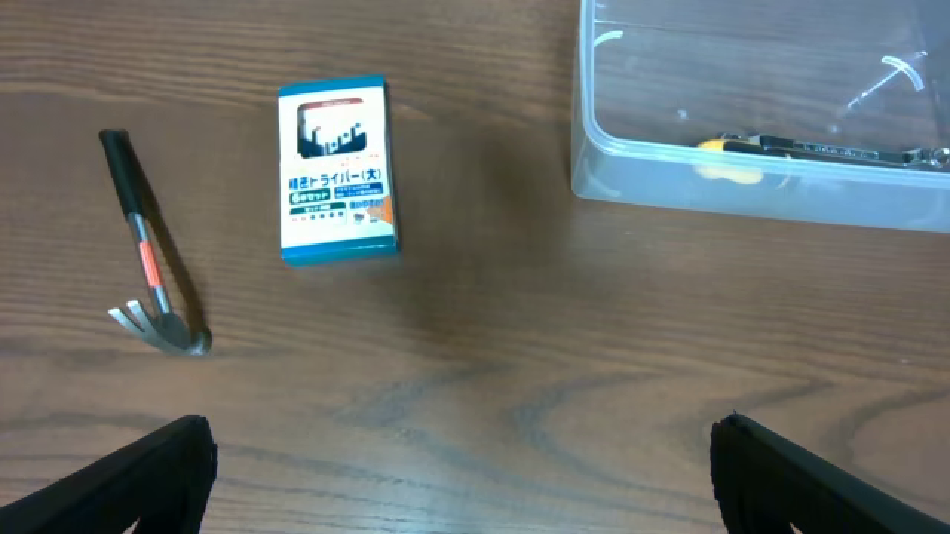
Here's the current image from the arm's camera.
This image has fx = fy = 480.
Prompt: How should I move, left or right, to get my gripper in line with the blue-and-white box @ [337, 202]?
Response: left

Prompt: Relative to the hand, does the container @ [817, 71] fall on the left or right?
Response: right

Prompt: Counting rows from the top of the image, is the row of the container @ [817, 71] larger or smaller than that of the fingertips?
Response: Smaller

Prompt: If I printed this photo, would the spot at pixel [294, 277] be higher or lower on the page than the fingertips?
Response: Higher

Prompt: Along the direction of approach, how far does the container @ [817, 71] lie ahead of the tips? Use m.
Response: 0.348

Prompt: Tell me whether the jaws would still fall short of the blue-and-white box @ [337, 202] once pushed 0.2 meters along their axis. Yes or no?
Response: Yes

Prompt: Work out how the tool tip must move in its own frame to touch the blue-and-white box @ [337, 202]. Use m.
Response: left by 0.095, down by 0.032 and forward by 0.241

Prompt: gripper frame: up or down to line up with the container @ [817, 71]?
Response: up

